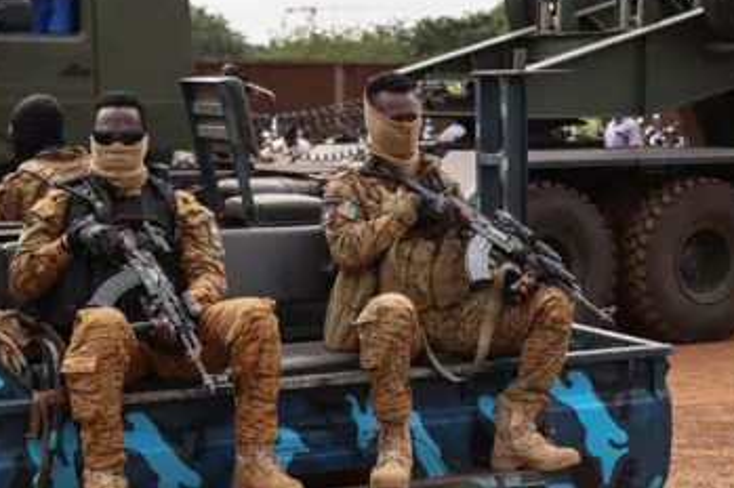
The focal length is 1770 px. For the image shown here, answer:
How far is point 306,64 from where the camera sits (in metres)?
26.9

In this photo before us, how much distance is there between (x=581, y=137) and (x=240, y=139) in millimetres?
7173

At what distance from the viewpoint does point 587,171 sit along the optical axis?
38.8 feet

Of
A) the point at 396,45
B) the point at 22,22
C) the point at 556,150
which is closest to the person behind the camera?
the point at 22,22

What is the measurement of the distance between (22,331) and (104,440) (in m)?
0.63

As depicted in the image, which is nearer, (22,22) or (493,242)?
(493,242)

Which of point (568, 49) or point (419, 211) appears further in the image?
point (568, 49)

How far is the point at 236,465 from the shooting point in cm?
480

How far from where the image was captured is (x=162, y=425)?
4782mm

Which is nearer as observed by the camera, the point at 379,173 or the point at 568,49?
the point at 379,173

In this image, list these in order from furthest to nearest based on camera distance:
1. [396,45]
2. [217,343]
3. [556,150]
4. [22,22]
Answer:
[396,45] → [556,150] → [22,22] → [217,343]

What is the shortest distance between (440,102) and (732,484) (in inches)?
203

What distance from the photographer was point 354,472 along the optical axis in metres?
5.06

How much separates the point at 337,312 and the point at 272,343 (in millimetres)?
858

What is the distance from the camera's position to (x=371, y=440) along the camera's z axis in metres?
5.03

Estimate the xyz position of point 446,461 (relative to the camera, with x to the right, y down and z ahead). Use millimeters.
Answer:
(232, 632, 5157)

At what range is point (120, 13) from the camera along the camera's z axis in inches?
415

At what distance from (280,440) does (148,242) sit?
2.37 feet

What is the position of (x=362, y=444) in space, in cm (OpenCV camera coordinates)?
(-1, 57, 503)

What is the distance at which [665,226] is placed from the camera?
38.9 feet

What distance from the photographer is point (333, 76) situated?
1060 inches

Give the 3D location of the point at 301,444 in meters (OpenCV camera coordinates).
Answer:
(-0.18, 0.56, 4.95)

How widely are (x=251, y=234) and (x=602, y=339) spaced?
1.21m
